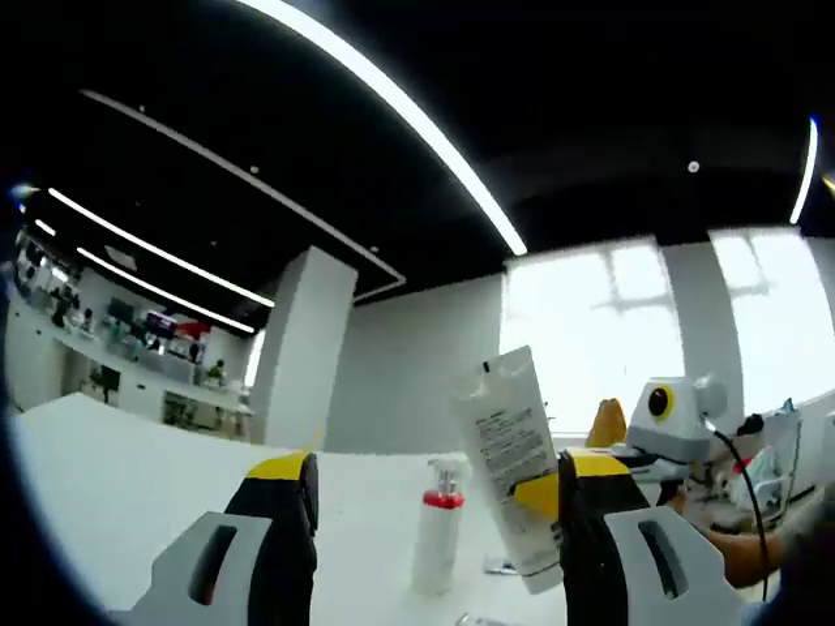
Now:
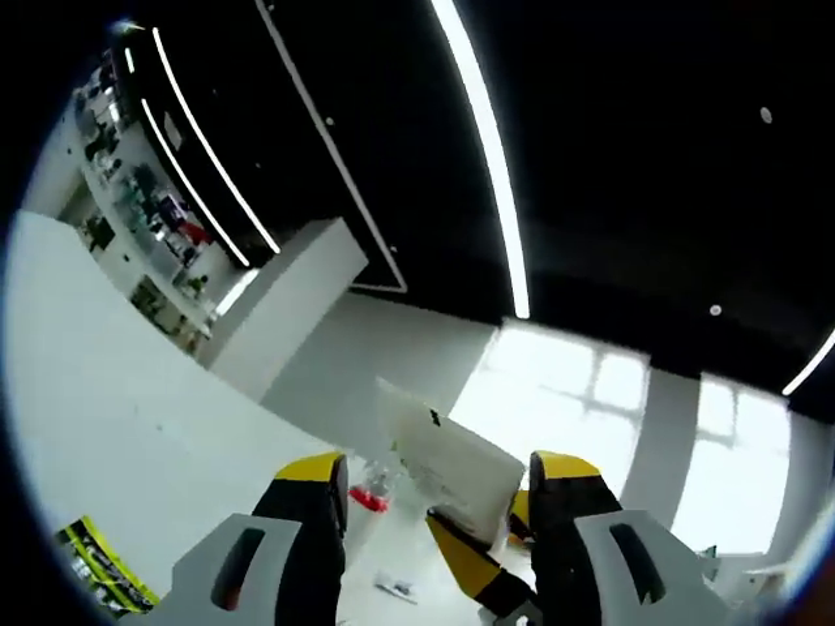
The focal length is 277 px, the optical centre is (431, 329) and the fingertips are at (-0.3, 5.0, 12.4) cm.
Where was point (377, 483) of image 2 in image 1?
[443, 481]
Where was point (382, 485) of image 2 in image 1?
[449, 482]
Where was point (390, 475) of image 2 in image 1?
[455, 468]
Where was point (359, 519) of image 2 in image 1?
[442, 520]
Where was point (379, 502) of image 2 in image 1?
[453, 499]
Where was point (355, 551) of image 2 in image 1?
[450, 551]
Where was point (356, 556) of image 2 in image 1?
[455, 551]
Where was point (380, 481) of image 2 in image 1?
[445, 479]
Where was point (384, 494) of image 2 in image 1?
[454, 490]
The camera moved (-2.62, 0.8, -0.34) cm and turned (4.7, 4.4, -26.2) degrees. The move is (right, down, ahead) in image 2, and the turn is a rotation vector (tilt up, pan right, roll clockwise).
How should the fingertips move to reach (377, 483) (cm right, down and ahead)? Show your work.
Match in image 1: (443, 481)
Lens distortion: significant, but it mostly cancels in the depth
Corrected for the turn = (443, 481) rotated by (-4.7, -4.4, 26.2) degrees = (345, 497)
Disparity in x = 345 - 377 = -32 px
Pixels from centre = 345 - 431 = -86 px
Depth = (focal length × move right - pixels from centre × move ahead) / disparity = (277 × (-2.62) - (-86) × (-0.34)) / (-32) = (-725.74 - 29.24) / (-32) = -754.98 / (-32) = 23.6 cm
Right of the camera ≈ -5.2 cm
Down from the camera ≈ 14.9 cm
Offset = (right, down, depth) - fingertips = (-5.2, 14.9, 23.6) - (-0.3, 5.0, 12.4) = (-4.9, 9.9, 11.2) cm
Between the fingers? no
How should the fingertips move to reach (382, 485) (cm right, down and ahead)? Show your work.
Match in image 1: (449, 482)
Lens distortion: significant, but it mostly cancels in the depth
Corrected for the turn = (449, 482) rotated by (-4.7, -4.4, 26.2) degrees = (350, 500)
Disparity in x = 350 - 382 = -32 px
Pixels from centre = 350 - 431 = -81 px
Depth = (focal length × move right - pixels from centre × move ahead) / disparity = (277 × (-2.62) - (-81) × (-0.34)) / (-32) = (-725.74 - 27.54) / (-32) = -753.28 / (-32) = 23.5 cm
Right of the camera ≈ -4.7 cm
Down from the camera ≈ 15.1 cm
Offset = (right, down, depth) - fingertips = (-4.7, 15.1, 23.5) - (-0.3, 5.0, 12.4) = (-4.4, 10.1, 11.1) cm
Between the fingers? no
